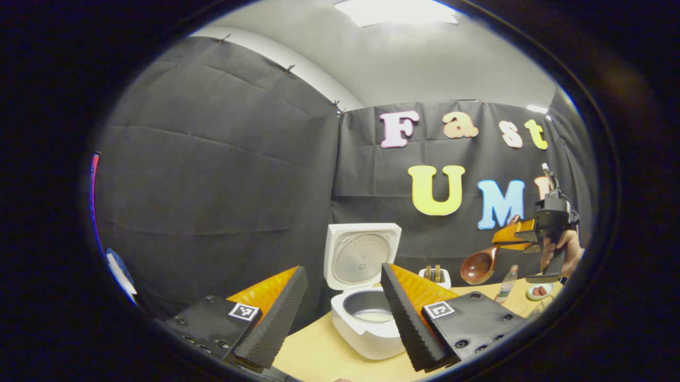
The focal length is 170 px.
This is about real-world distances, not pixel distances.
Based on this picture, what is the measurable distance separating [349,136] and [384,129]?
0.973ft

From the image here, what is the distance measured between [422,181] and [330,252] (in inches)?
29.60

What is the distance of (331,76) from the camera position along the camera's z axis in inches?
91.94

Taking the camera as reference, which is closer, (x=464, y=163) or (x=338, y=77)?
(x=464, y=163)

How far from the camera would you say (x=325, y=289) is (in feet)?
3.438

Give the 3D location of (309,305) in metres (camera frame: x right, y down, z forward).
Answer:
(-0.220, 0.864, 0.888)

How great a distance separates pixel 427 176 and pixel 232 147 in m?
1.040

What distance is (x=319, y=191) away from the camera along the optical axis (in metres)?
1.130

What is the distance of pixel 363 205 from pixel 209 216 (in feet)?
2.899

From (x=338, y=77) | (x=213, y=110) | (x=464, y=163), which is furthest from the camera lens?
(x=338, y=77)

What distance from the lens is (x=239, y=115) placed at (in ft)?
1.982

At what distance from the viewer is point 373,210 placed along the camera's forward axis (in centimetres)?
105.9

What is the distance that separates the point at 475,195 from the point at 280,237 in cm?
113.5

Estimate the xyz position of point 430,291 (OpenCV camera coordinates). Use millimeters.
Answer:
(60, 76, 85)

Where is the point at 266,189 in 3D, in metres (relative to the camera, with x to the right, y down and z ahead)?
(-0.371, -0.018, 0.778)

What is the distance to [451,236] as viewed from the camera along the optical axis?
0.799m

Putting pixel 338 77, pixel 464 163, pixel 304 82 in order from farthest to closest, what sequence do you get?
pixel 338 77 → pixel 304 82 → pixel 464 163

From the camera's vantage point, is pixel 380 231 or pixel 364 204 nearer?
pixel 380 231

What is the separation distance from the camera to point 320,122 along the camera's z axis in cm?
118.9

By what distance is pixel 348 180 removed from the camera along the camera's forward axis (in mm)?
1200

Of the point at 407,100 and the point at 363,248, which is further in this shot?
the point at 407,100

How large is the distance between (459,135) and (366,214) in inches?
34.51

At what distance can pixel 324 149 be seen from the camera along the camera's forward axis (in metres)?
1.218
